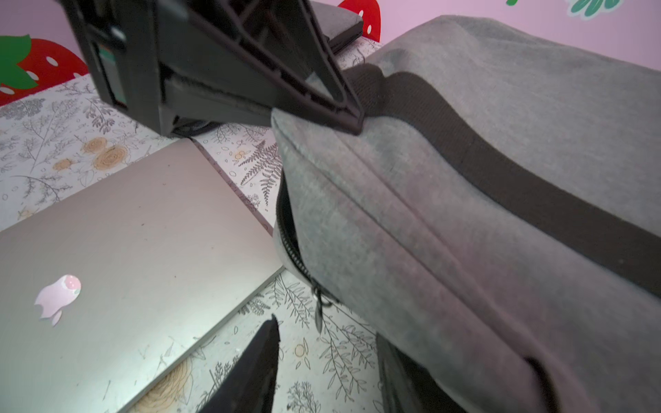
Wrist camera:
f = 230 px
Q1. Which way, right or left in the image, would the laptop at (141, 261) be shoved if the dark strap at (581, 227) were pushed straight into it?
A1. left

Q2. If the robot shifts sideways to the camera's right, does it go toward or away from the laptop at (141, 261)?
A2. away from

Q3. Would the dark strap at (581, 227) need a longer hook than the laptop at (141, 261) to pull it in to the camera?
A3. no

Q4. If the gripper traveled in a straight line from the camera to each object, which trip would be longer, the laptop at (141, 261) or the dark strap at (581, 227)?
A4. the laptop

